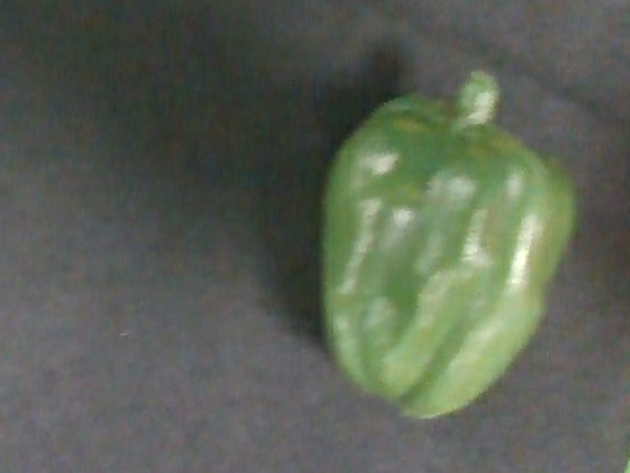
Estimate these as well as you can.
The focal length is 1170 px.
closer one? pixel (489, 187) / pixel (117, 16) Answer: Pixel (489, 187)
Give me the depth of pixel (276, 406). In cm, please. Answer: 26 centimeters
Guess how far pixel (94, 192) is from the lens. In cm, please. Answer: 25 centimeters
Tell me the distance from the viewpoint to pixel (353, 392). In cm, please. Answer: 26 centimeters
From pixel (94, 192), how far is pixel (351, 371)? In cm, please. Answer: 7 centimeters
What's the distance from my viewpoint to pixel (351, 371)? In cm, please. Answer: 23 centimeters
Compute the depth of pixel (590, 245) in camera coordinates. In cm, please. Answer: 26 centimeters
